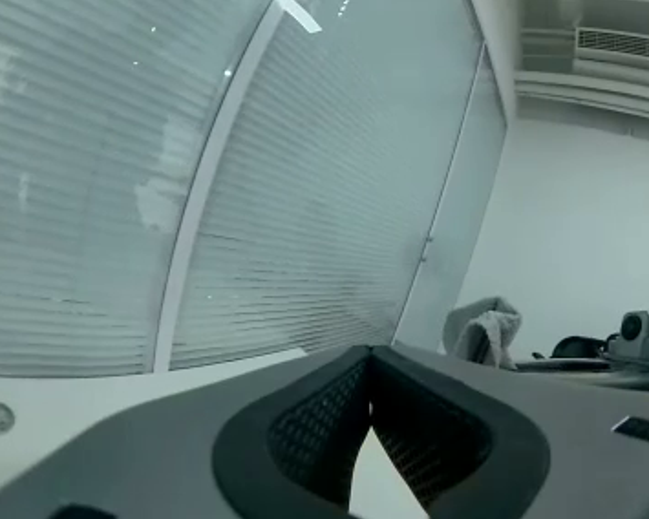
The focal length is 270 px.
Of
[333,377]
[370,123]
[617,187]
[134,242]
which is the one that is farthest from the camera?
[617,187]

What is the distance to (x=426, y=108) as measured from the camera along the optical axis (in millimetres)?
898

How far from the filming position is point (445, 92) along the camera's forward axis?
954 mm

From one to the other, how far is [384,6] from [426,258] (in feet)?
3.655

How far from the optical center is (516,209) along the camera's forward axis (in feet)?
6.260

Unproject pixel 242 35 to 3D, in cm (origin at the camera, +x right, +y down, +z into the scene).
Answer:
(-16.4, -39.8, 40.0)

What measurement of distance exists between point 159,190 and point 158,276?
6.25 inches

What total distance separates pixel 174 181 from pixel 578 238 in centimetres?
253.7

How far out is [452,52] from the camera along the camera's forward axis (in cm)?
89.5

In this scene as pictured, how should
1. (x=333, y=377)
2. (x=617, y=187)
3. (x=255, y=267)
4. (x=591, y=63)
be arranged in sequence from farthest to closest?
(x=617, y=187), (x=591, y=63), (x=255, y=267), (x=333, y=377)

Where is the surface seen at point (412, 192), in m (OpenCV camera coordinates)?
(0.346, -0.261, 1.028)

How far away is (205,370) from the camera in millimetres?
583

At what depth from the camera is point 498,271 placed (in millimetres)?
1978

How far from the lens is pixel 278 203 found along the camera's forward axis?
24.27 inches

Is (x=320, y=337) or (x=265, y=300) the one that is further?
(x=320, y=337)

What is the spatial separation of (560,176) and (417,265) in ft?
5.502

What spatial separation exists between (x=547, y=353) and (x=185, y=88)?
2.590 meters

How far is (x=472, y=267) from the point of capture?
2.090 meters

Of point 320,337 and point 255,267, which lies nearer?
point 255,267

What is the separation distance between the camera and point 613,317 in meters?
1.459

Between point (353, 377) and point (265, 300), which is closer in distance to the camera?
point (353, 377)

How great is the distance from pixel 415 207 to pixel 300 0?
0.860 m

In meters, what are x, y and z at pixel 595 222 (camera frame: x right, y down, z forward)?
(2.116, -0.217, 1.557)
